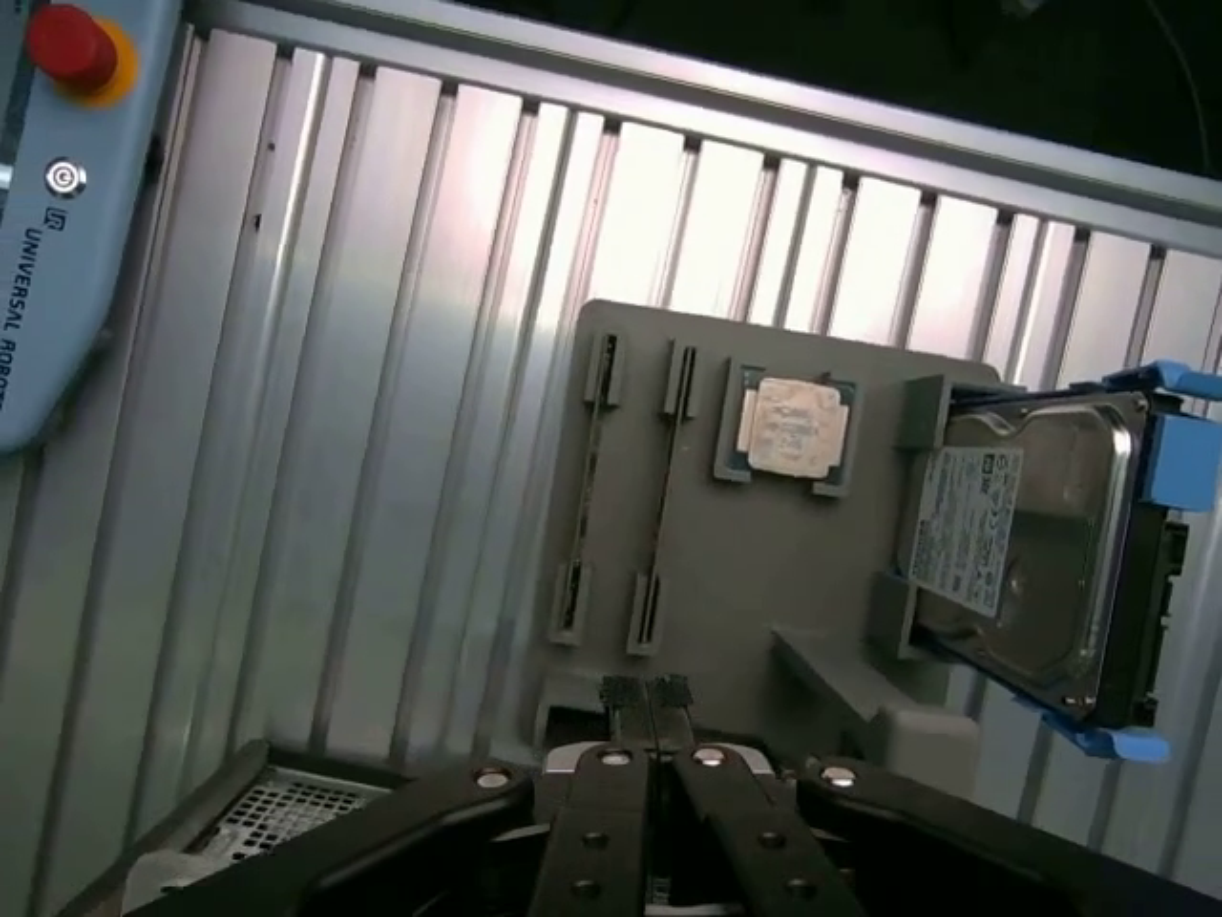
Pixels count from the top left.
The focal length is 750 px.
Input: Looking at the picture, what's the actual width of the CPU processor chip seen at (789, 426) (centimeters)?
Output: 4.8
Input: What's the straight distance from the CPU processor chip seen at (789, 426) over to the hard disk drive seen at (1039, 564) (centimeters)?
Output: 12.7
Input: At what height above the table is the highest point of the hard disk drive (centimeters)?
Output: 15.4
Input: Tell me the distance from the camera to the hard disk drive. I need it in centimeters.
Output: 24.9
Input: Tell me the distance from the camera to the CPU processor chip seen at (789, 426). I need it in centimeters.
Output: 34.8
